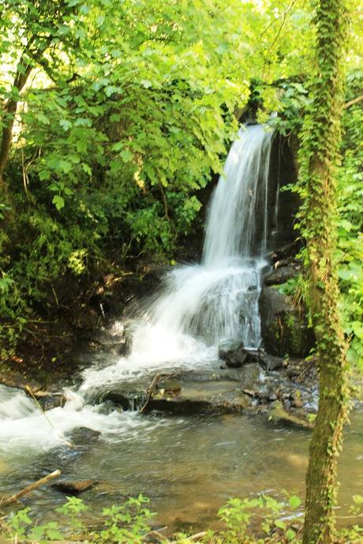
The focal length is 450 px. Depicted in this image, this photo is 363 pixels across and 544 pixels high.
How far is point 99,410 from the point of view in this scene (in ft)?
20.4

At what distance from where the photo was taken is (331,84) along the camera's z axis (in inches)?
96.4

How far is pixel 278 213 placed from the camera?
11.2 metres

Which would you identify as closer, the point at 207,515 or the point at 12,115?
the point at 207,515

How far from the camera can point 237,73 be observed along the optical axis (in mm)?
4645

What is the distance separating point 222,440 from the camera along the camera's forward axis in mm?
5195

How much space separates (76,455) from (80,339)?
3.64 meters

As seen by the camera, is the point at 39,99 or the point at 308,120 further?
the point at 39,99

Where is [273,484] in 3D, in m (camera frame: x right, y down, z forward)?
(0.84, 1.94, 4.09)

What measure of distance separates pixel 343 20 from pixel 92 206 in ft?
22.3

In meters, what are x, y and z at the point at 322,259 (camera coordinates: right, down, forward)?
(0.76, -0.07, 2.42)

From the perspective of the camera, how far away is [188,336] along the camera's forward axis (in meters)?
8.88

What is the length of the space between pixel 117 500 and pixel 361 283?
3.08m

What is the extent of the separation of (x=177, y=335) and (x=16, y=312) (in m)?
3.08

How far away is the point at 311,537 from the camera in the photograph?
246 centimetres

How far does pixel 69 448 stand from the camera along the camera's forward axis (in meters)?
5.13

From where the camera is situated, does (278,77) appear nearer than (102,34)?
No

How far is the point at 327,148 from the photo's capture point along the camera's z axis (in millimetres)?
2486

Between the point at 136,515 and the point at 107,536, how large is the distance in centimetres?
64

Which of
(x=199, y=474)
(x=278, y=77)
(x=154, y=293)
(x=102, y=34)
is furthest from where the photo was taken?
(x=154, y=293)

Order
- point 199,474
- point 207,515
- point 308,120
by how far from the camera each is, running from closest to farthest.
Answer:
point 308,120, point 207,515, point 199,474

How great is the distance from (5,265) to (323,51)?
257 inches

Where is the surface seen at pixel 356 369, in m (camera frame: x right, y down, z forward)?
(2.09, 1.17, 5.34)
